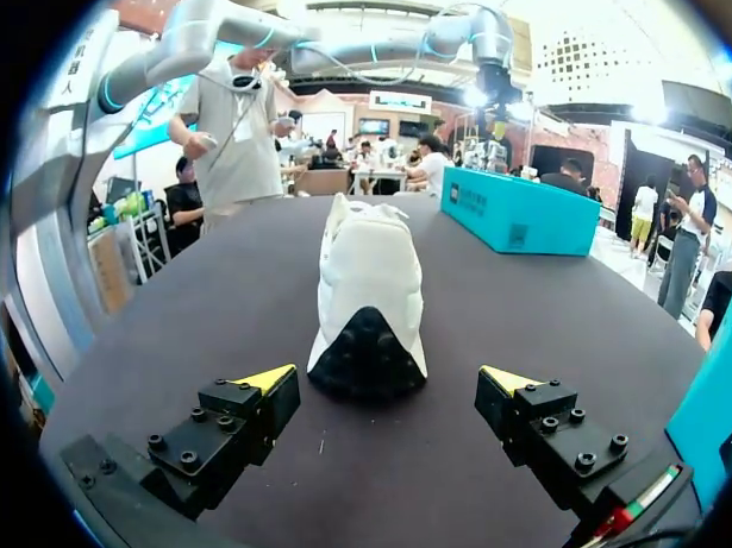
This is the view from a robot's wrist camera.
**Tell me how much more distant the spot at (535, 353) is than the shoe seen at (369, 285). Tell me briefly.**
Around 6.0 centimetres deeper.

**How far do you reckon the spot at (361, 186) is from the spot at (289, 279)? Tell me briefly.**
The distance is about 252.8 centimetres.

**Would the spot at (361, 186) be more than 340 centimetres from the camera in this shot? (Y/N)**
N

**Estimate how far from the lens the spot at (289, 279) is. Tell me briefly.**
Maybe 32.6 centimetres.

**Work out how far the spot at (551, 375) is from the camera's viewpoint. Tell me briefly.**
Roughly 16.6 centimetres.

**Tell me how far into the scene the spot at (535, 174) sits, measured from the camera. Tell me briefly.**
Roughly 390.3 centimetres.

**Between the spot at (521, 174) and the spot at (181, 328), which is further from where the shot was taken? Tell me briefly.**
The spot at (521, 174), I'd say.

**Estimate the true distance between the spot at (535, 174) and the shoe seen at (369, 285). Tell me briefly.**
That's roughly 543.6 centimetres.

